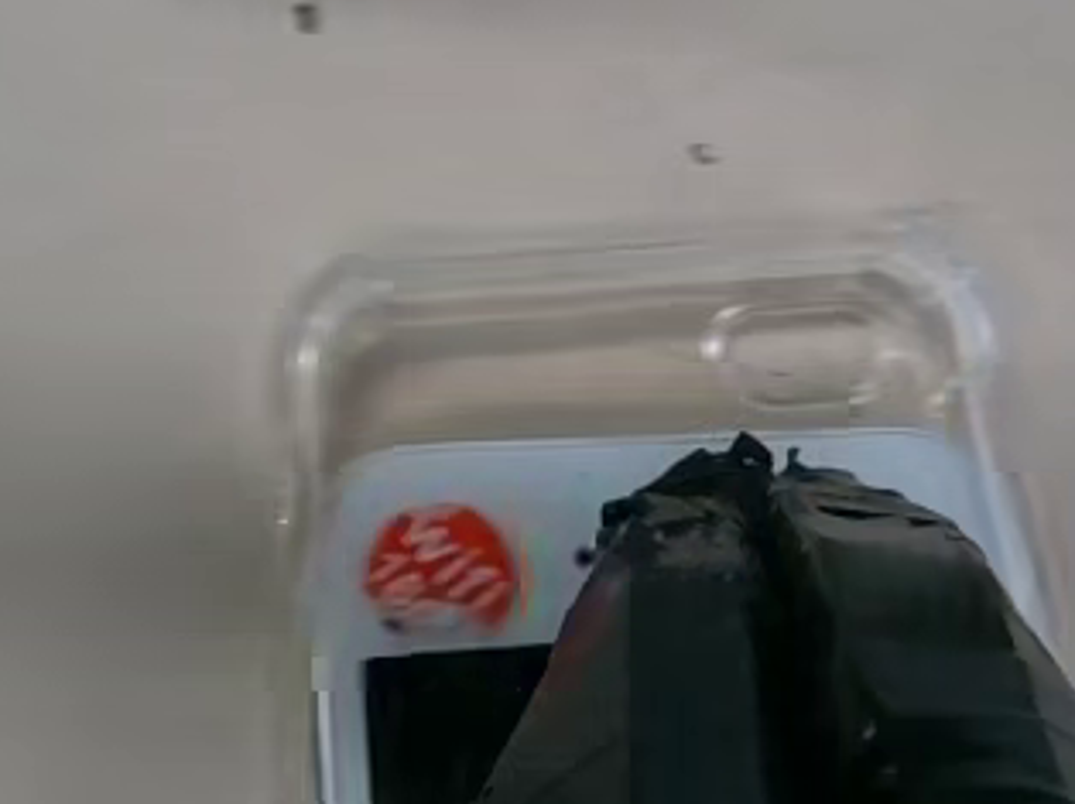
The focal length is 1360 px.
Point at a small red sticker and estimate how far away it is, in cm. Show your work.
Position in the image: (443, 562)
Edge pixels: (368, 563), (519, 569)
Size in pixels = sqrt((519 - 368)^2 + (569 - 563)^2) = 151 px
Physical size ≈ 1.1 cm
Depth = focal length * physical size / size in pixels = 1360 * 1.1 / 151 = 9.9 cm
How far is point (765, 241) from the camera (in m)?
0.120
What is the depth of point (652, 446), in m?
0.104
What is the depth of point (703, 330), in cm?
11.7
